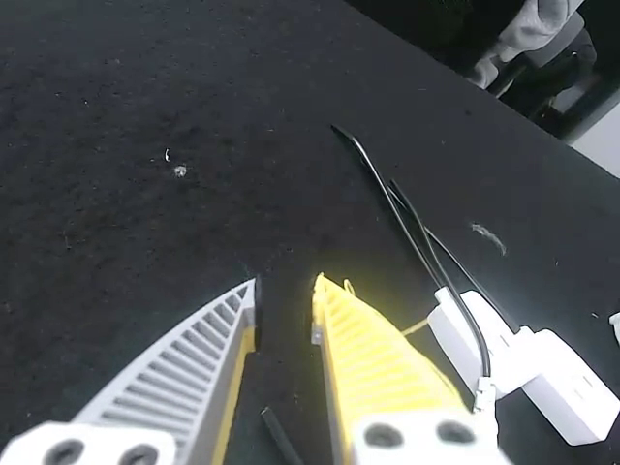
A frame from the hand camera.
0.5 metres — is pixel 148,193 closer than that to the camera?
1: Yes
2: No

1

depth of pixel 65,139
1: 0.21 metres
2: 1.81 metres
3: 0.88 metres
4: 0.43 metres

1

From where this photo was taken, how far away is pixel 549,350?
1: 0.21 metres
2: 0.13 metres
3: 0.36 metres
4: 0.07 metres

1

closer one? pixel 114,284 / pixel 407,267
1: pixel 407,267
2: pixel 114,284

2

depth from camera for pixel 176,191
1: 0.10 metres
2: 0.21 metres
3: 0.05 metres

2

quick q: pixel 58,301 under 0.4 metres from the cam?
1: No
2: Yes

2

